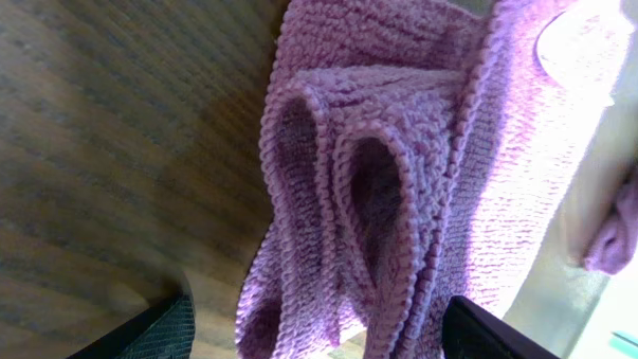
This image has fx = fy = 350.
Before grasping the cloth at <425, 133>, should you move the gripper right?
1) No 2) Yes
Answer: 2
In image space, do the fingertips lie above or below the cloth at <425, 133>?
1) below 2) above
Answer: 1
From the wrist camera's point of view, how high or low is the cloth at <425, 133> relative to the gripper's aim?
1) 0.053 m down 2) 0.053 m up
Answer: 2
